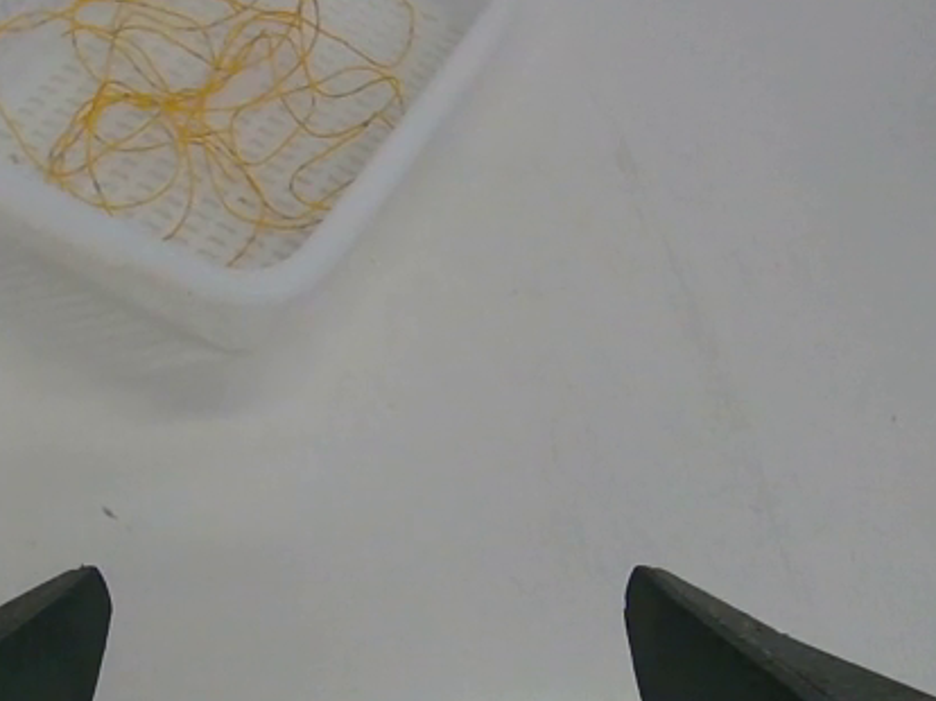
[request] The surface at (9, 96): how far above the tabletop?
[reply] It's 1.6 cm up.
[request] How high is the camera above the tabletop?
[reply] It's 35.4 cm up.
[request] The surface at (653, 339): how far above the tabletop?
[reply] Its height is 0.0 cm.
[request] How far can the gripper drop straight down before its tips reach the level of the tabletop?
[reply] The tips are 21.2 cm up.
